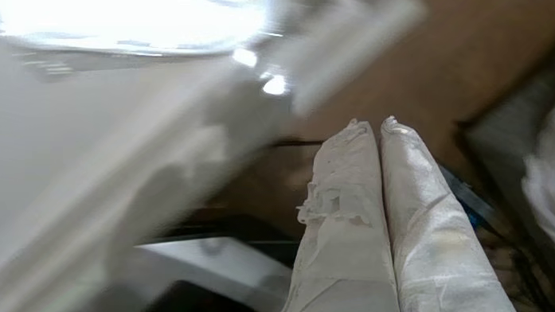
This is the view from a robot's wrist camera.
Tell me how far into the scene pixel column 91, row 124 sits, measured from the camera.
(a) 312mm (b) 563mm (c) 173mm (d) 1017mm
b
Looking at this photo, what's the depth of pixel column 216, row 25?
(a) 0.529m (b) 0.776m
a
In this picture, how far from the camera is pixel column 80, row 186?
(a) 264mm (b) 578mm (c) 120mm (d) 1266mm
b
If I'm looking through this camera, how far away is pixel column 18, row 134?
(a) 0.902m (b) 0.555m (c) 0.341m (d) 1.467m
b
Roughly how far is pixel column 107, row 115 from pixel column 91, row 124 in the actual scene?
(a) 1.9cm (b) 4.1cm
a
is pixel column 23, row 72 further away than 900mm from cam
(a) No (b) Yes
a
